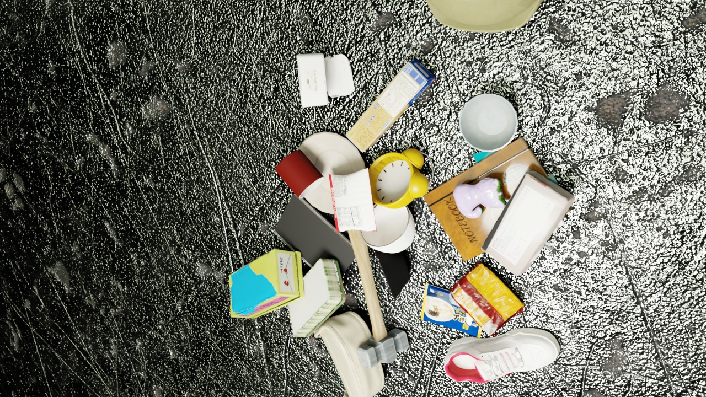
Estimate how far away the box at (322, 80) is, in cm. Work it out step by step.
Edges: (298, 80), (353, 81)
Real span ≈ 11.4 cm
Span in pixels = √((353 - 298)² + (81 - 80)²) = 55 px
Focal length ≈ 510 px
Distance = focal length · real span / span in pixels = 510 · 11.4 / 55 = 105.7 cm
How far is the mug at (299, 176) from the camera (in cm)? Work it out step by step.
Edges: (285, 157), (312, 189)
Real span ≈ 9.5 cm
Span in pixels = √((312 - 285)² + (189 - 157)²) = 42 px
Distance = focal length · real span / span in pixels = 510 · 9.5 / 42 = 115.4 cm
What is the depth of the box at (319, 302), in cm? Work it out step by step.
Edges: (335, 260), (294, 337)
Real span ≈ 20.8 cm
Span in pixels = √((335 - 294)² + (337 - 260)²) = 87 px
Distance = focal length · real span / span in pixels = 510 · 20.8 / 87 = 121.9 cm
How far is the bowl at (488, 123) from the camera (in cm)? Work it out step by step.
Edges: (459, 122), (518, 122)
Real span ≈ 10.9 cm
Span in pixels = 518 - 459 = 59 px
Distance = focal length · real span / span in pixels = 510 · 10.9 / 59 = 94.2 cm
